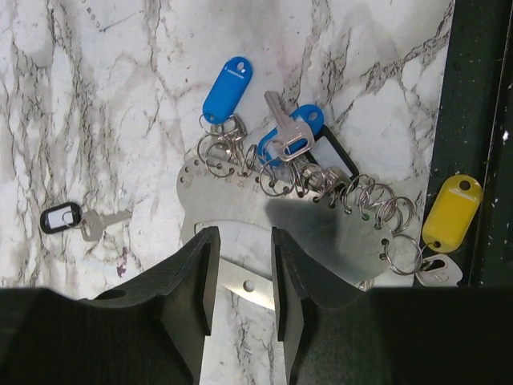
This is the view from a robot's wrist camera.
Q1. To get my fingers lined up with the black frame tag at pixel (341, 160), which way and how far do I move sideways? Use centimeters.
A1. Close to 5.7 cm to the right.

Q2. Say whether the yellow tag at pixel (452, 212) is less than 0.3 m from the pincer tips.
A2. Yes

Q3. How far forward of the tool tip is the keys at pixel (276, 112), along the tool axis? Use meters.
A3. The keys at pixel (276, 112) is 0.092 m ahead.

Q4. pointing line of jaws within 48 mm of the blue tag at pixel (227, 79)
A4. Yes

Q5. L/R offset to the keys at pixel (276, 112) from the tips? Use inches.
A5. About 0.7 in to the right, I think.

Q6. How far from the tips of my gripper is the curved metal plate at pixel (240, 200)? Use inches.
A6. The fingertips are 2.7 in from the curved metal plate at pixel (240, 200).

